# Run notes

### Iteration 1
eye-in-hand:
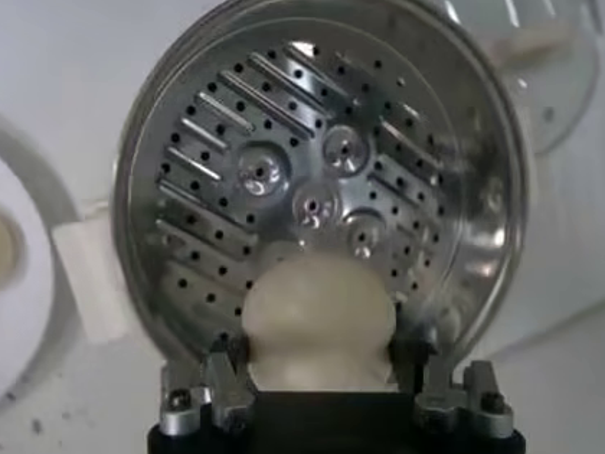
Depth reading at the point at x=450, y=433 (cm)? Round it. 14
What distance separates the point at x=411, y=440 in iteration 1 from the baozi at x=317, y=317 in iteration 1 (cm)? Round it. 10
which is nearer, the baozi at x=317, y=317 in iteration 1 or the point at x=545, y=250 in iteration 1 baozi at x=317, y=317 in iteration 1

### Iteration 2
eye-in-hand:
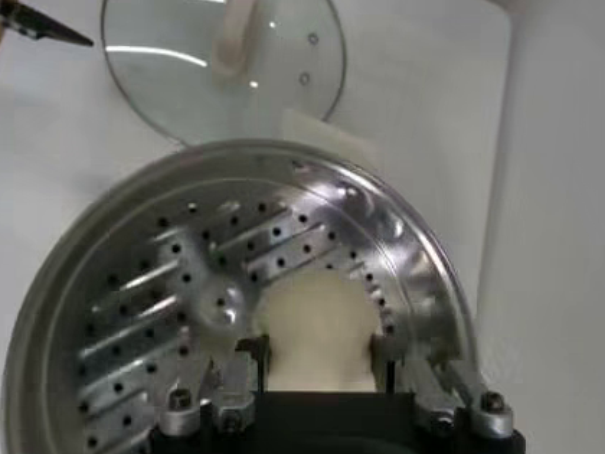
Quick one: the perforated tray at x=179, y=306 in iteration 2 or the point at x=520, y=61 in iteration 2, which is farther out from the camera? point at x=520, y=61 in iteration 2
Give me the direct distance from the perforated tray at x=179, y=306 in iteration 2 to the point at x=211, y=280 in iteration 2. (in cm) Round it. 3
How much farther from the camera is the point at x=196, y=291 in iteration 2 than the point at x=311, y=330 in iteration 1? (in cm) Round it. 11
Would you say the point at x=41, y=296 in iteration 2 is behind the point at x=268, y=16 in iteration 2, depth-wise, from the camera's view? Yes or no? no
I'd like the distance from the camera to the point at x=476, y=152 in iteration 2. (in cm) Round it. 62
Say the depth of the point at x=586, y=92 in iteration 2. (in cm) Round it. 53
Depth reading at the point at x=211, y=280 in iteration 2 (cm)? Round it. 35
